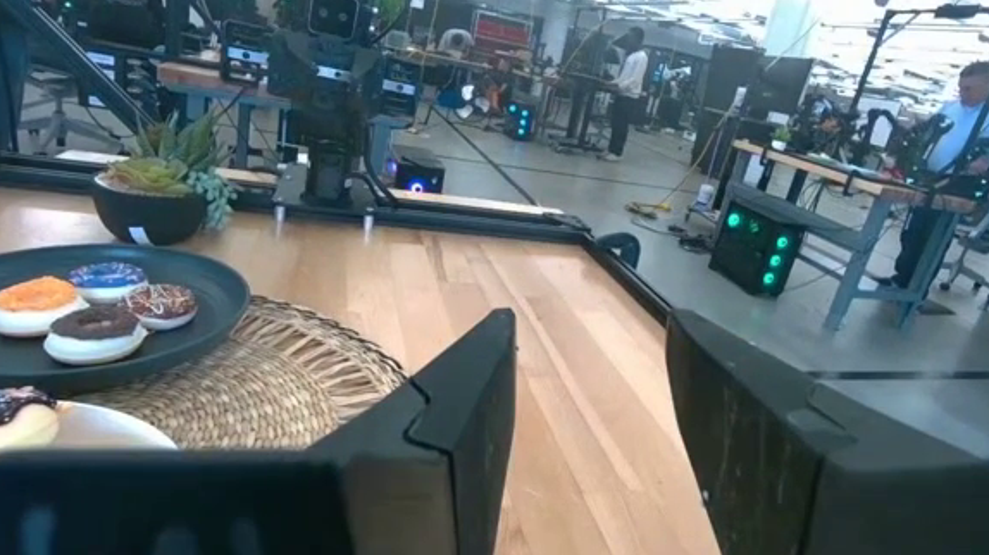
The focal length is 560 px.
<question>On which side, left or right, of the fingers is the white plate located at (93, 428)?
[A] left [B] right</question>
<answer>[A]</answer>
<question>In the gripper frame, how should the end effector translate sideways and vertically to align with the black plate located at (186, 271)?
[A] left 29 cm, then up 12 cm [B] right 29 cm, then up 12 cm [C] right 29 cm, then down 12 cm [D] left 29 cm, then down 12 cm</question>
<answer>[D]</answer>
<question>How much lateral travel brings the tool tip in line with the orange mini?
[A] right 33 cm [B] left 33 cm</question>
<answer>[B]</answer>
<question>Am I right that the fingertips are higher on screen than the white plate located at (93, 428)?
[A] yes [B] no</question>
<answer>[A]</answer>
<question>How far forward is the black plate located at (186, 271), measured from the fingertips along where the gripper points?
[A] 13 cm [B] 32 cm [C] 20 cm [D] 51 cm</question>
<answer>[B]</answer>
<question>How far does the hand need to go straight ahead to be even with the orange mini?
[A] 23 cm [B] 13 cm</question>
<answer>[A]</answer>
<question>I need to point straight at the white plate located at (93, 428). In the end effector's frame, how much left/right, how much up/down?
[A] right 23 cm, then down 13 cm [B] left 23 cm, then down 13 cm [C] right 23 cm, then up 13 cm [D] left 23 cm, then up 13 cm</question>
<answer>[B]</answer>
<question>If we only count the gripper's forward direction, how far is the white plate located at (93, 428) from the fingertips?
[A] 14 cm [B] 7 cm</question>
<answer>[A]</answer>
